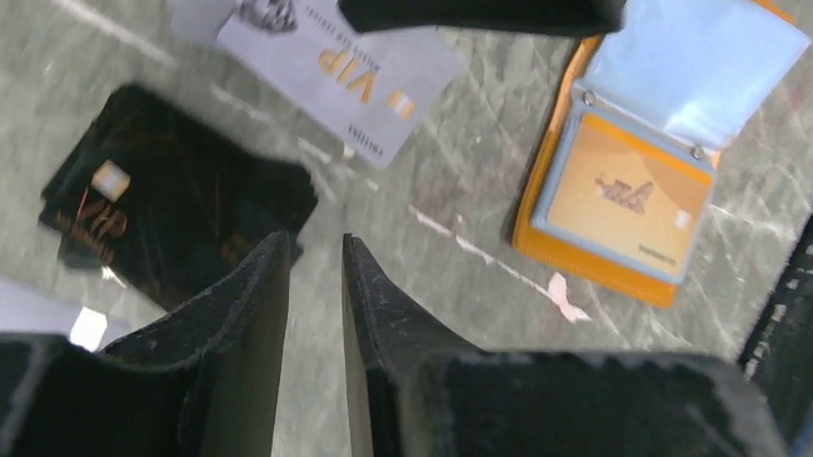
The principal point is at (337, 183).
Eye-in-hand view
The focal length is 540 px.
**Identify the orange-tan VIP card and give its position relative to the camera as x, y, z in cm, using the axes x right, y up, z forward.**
(13.7, -0.2, 25.4)

